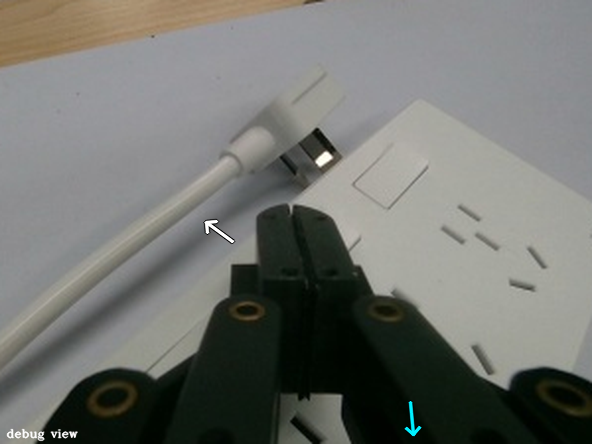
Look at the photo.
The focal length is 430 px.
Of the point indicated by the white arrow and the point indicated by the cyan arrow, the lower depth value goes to the point indicated by the cyan arrow.
